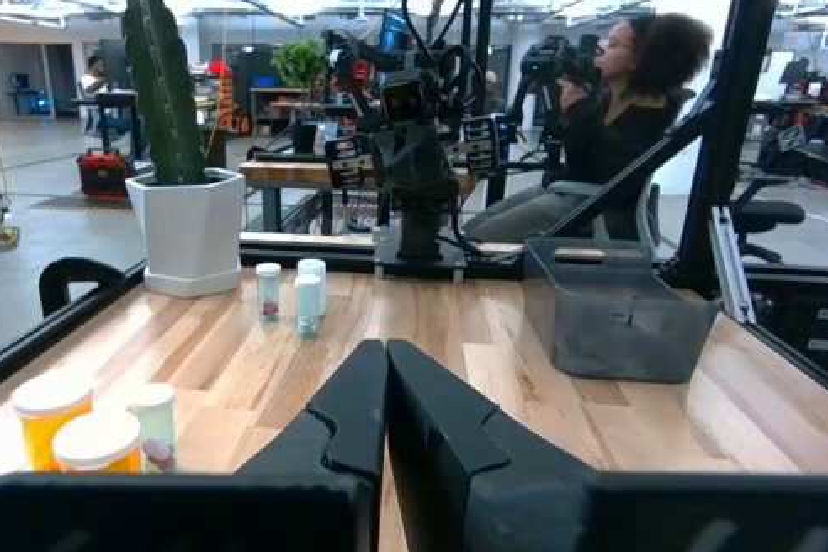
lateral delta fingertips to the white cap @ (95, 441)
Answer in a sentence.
Laterally, the white cap @ (95, 441) lies away from the gripper tips by 0.147 m left.

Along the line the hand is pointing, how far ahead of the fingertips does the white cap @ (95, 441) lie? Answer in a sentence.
Along the tool axis, the white cap @ (95, 441) sits beyond the tool tip by 0.150 m.

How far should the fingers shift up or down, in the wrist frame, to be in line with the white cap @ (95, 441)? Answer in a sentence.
In the wrist camera image, the vertical offset of the white cap @ (95, 441) from the gripper's pointing line is 0.133 m down.

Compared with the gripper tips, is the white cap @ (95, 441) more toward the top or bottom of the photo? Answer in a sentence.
The white cap @ (95, 441) is nearer the bottom of the photo than the gripper tips.

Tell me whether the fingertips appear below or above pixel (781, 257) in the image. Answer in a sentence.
In the image, the fingertips are below pixel (781, 257).

